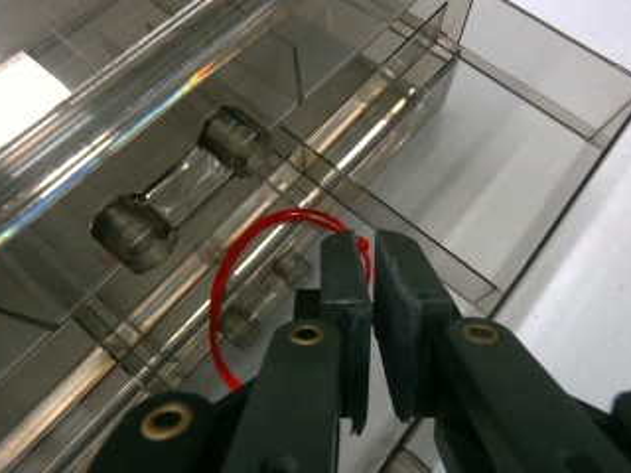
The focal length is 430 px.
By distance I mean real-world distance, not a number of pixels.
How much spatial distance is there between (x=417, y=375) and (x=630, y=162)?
0.543 feet

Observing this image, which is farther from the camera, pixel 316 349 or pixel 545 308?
pixel 545 308

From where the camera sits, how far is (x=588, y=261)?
0.528 ft

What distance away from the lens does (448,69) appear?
0.527 feet

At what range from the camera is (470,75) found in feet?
0.65

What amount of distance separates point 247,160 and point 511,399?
0.06 m

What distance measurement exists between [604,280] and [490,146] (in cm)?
7.0

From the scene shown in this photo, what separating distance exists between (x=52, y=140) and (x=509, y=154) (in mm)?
171

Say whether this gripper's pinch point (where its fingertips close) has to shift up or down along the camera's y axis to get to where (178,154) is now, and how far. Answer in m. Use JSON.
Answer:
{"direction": "up", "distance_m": 0.023}

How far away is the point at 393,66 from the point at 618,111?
0.07 m

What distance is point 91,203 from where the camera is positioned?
7.2cm

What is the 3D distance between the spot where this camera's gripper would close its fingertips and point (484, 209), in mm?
82

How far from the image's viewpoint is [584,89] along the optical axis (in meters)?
0.13

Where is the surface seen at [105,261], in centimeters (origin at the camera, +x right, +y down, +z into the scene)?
(-4.0, 0.5, 8.4)

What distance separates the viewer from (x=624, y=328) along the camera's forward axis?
0.494ft

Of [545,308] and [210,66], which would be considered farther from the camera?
[545,308]

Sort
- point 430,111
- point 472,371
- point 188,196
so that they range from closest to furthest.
point 472,371
point 188,196
point 430,111

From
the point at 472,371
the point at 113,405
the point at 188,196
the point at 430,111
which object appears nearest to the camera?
the point at 472,371

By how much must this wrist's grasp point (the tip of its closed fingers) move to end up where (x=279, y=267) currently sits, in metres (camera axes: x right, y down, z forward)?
(-0.026, 0.003, 0.037)

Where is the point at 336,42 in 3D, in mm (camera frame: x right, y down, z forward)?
(5, -45, 99)

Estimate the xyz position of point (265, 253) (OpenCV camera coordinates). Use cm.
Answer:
(-1.7, 0.6, 15.0)

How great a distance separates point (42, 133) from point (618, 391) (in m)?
0.18

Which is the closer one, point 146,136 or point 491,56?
point 146,136

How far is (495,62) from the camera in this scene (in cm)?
14.5

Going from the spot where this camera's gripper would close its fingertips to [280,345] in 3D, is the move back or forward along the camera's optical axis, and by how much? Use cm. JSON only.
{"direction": "back", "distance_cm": 4.5}

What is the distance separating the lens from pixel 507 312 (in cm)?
15.5

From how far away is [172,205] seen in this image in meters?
0.08
